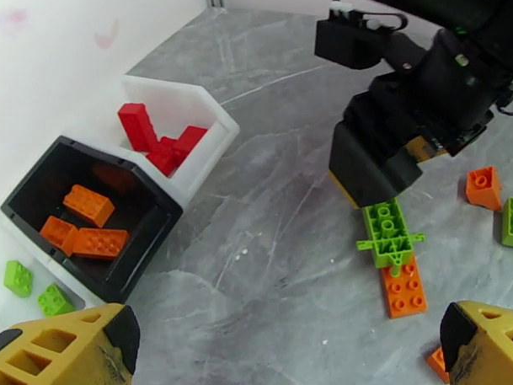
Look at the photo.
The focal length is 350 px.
[request] If a hook dragged the black bin at (154, 223) horizontally until it lined up with the picture's centre, would it move right or left?
[reply] right
[request] Which side of the image centre has room free of the black bin at (154, 223), right or left?
[reply] right
